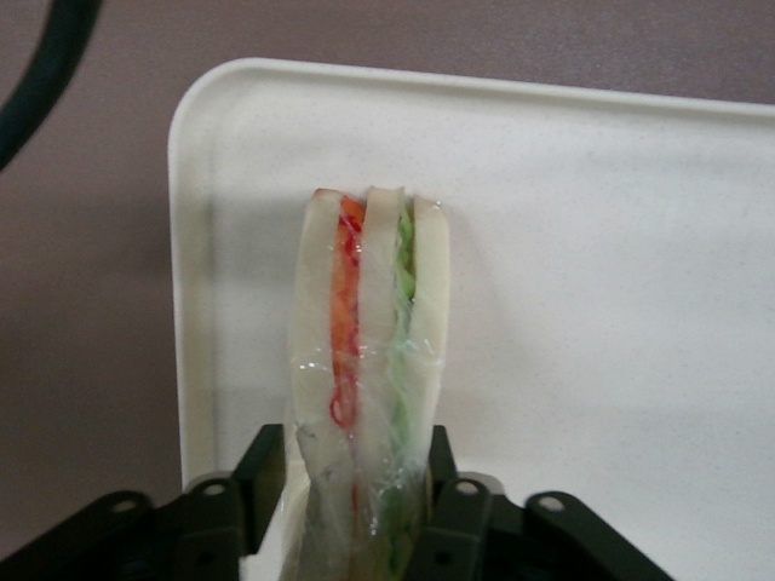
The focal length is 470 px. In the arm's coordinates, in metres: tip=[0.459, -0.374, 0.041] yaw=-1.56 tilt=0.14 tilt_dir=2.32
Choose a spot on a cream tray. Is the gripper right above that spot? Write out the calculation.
Cream tray: pixel (606, 241)
Spot straight below the gripper: (355, 447)
Gap right in the image ~ 0.089 m
Gap up in the image ~ 0.067 m
Image right, in the arm's axes = (cos(yaw), sin(yaw)) = (cos(-1.56), sin(-1.56)) = (0.011, -1.000)
Image up, in the arm's axes = (-sin(yaw), cos(yaw)) = (1.000, 0.011)
Move = gap right * image right + gap up * image up = 0.089 * (0.011, -1.000) + 0.067 * (1.000, 0.011) = (0.068, -0.088) m
Target = tip + move = (0.459, -0.374) + (0.068, -0.088) = (0.527, -0.462) m
Length of the move = sqrt(0.068**2 + (-0.088)**2) = 0.111 m
Lined up (within 0.02 m)? 0.111 >= 0.02, so no
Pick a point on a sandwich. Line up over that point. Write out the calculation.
Sandwich: pixel (368, 314)
Spot straight below the gripper: (355, 447)
Gap right in the image ~ 0.007 m
Gap up in the image ~ 0.052 m
Image right, in the arm's axes = (cos(yaw), sin(yaw)) = (cos(-1.56), sin(-1.56)) = (0.011, -1.000)
Image up, in the arm's axes = (-sin(yaw), cos(yaw)) = (1.000, 0.011)
Move = gap right * image right + gap up * image up = 0.007 * (0.011, -1.000) + 0.052 * (1.000, 0.011) = (0.052, -0.006) m
Target = tip + move = (0.459, -0.374) + (0.052, -0.006) = (0.511, -0.380) m
Length of the move = sqrt(0.052**2 + (-0.006)**2) = 0.052 m
Lined up already (within 0.02 m)? 0.052 >= 0.02, so no
